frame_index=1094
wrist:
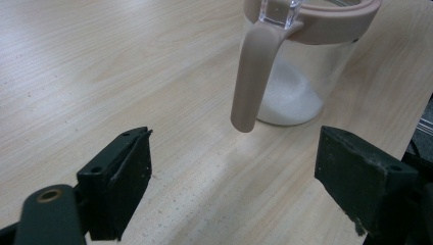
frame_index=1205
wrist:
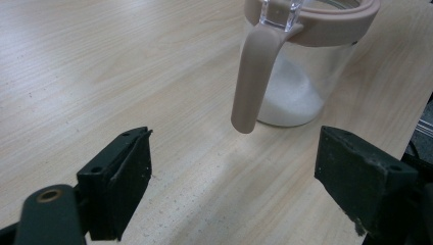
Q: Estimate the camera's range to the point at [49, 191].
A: About 6.5 cm
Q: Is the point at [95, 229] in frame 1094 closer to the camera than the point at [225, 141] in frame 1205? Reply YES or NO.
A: YES
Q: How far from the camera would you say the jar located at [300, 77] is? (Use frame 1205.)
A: About 14.7 cm
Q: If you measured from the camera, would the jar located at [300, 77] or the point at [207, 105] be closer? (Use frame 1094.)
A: The jar located at [300, 77]
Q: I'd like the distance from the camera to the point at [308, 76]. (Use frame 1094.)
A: About 14.7 cm
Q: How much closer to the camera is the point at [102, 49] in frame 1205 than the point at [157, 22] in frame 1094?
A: 4.3 cm
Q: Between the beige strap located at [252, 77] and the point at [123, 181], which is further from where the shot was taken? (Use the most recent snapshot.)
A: The beige strap located at [252, 77]
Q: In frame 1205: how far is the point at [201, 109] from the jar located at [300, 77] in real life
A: About 8.6 cm
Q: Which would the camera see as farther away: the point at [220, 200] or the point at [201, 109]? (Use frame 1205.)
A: The point at [201, 109]
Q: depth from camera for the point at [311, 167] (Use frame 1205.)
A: About 16.1 cm
